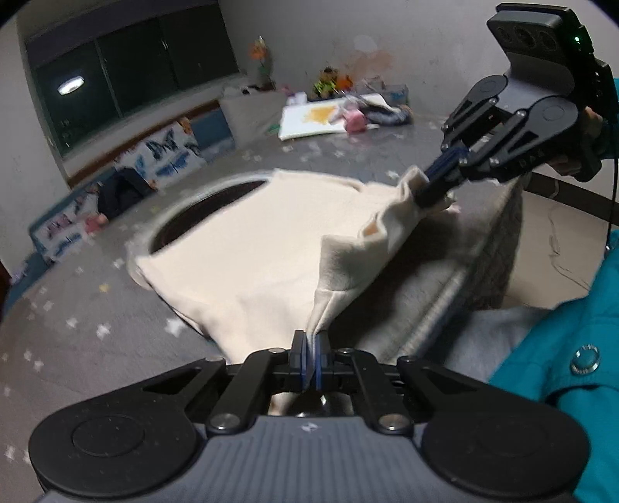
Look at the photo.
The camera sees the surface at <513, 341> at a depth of 23.7 cm.
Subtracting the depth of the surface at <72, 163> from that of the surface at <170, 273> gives -136.1 cm.
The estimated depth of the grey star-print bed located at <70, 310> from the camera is 32.9 cm.
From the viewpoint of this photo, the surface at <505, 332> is 25.0 cm away.
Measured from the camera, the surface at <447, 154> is 18.7 cm away.
